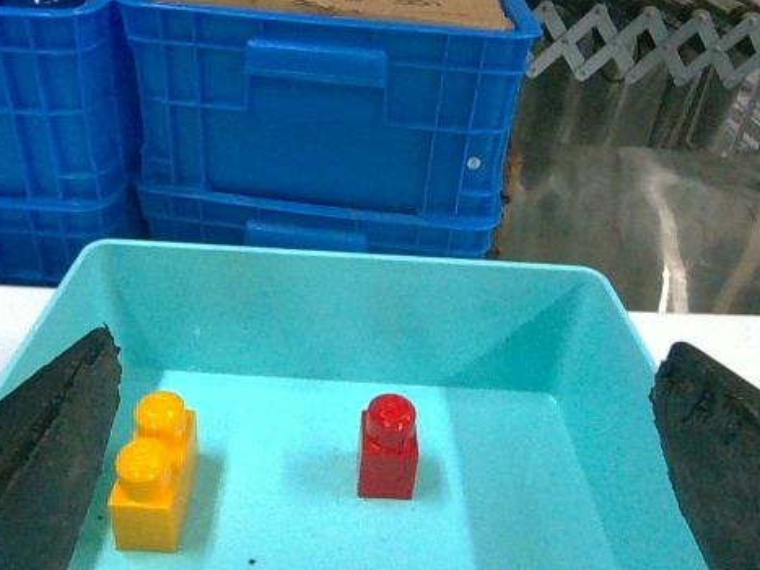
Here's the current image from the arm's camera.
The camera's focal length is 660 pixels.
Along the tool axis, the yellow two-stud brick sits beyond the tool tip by 13 centimeters.
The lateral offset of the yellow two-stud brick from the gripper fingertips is 9 centimeters left.
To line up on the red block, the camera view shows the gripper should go down.
